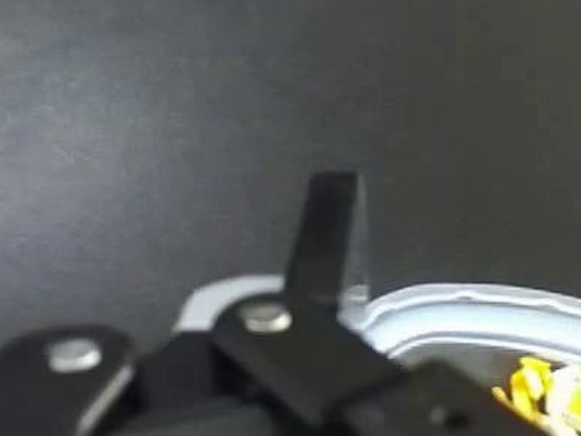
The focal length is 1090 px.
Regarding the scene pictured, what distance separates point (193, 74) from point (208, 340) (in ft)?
0.899

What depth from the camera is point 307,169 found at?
38.1cm

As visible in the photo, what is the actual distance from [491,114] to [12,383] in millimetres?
289

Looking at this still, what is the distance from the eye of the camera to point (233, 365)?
112 millimetres

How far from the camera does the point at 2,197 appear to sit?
0.387 m

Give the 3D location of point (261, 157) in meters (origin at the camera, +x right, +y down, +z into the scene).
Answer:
(-0.009, -0.021, 0.382)

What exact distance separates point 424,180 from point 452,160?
1.2 centimetres

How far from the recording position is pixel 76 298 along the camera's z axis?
0.386m

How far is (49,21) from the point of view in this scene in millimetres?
385

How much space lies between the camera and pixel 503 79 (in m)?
0.377

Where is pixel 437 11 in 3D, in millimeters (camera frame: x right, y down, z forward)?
(52, -73, 378)

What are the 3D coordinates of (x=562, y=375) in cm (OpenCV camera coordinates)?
(9.4, 5.4, 37.0)

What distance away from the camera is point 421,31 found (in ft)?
1.241

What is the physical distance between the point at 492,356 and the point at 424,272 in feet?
0.122

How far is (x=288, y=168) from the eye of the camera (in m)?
0.382

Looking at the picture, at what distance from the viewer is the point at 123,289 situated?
15.16 inches

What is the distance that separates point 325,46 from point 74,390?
0.285m
